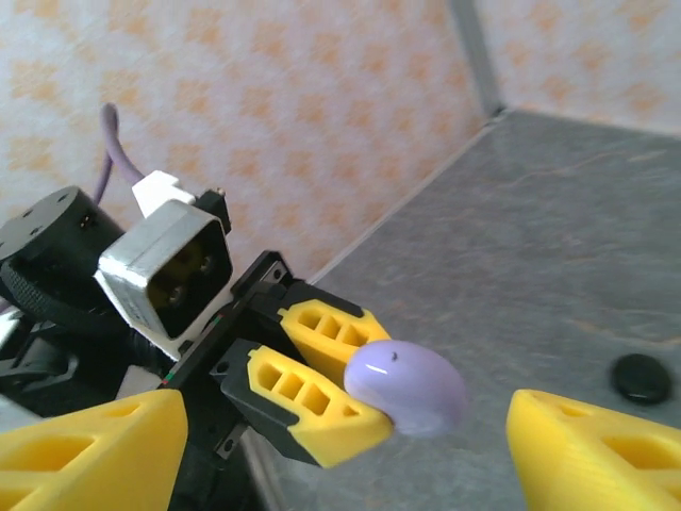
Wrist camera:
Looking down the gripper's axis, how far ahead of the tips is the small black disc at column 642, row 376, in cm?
22.4 cm

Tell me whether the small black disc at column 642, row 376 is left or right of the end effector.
right

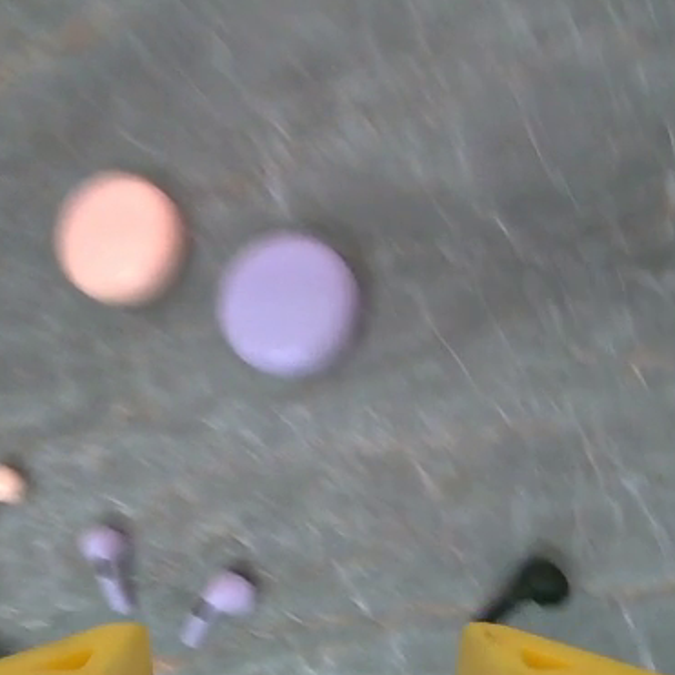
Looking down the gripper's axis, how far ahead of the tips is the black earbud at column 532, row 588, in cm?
10.3 cm

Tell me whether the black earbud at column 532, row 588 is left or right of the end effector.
right

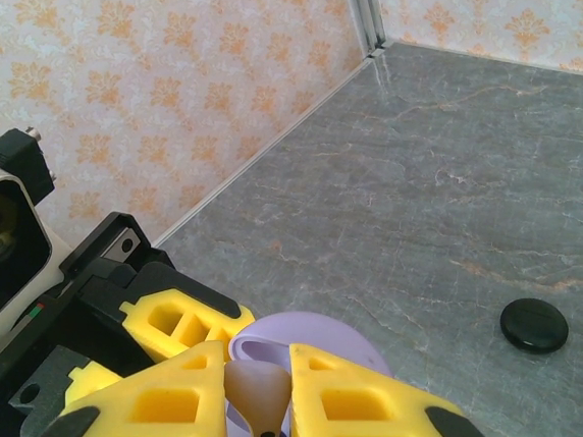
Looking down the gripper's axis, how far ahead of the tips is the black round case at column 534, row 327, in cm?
19.3 cm

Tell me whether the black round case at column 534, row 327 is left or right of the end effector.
right

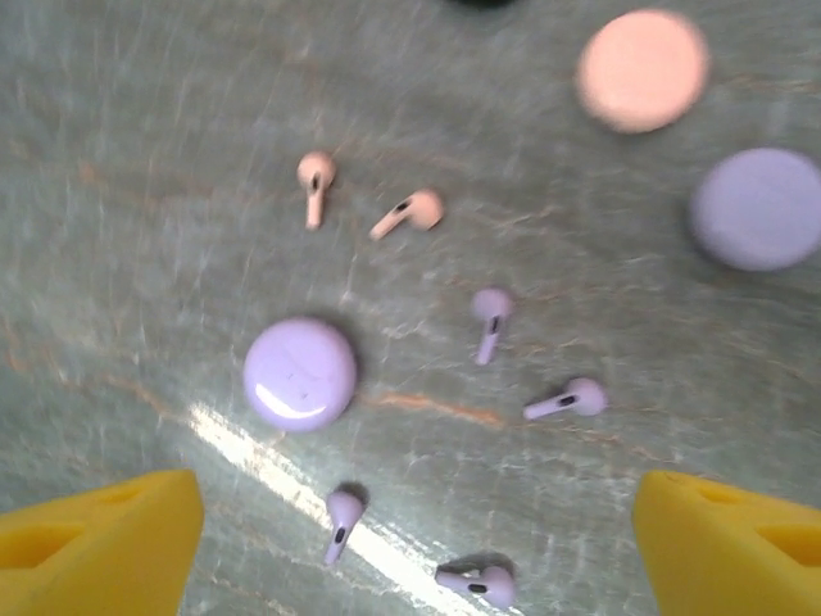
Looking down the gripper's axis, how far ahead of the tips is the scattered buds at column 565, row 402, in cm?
9.8 cm

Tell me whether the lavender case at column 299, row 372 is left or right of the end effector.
left

